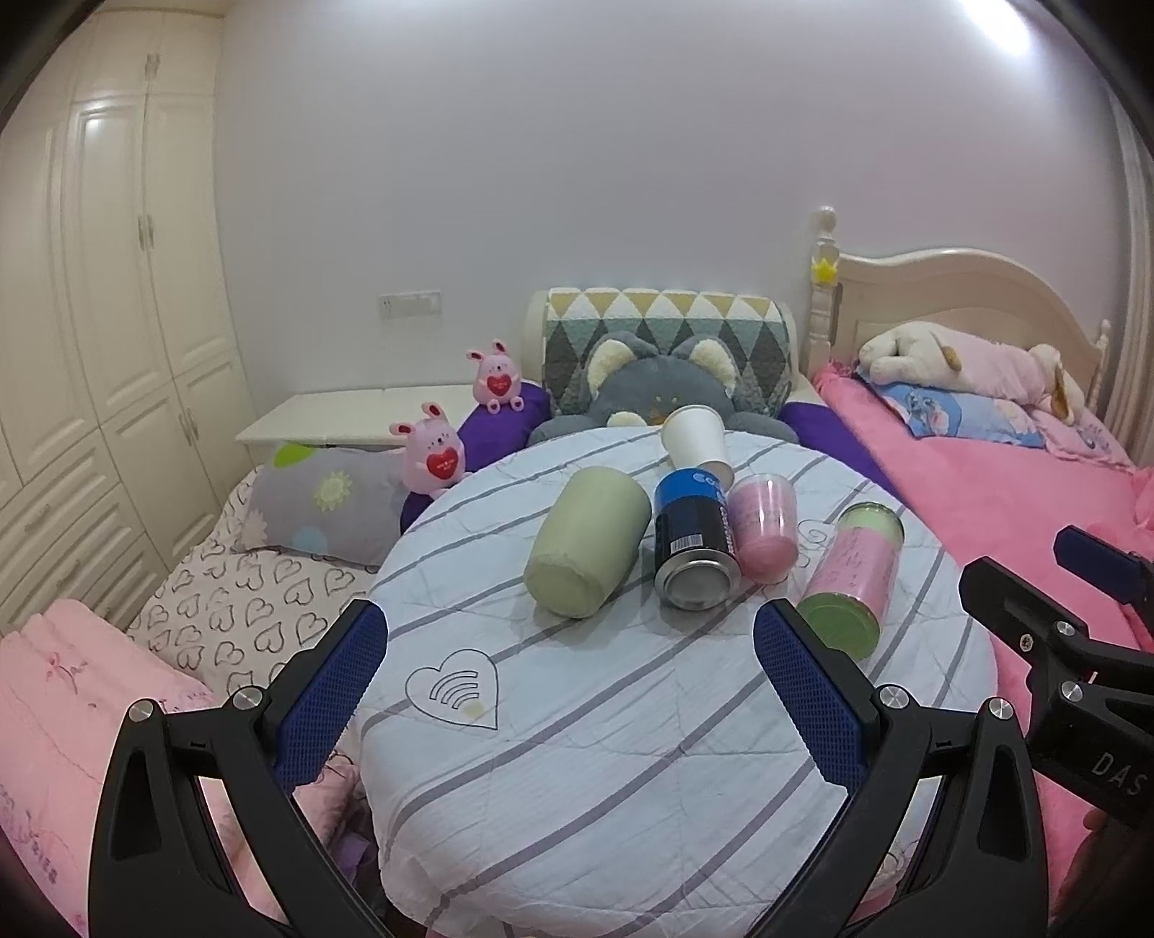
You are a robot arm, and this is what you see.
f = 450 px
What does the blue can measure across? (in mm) To fit around the blue can, the fingers should spread 57 millimetres.
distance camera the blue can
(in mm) The camera is separated from the blue can by 293 millimetres.
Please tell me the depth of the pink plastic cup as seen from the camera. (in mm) In camera coordinates, the pink plastic cup has a depth of 332 millimetres.
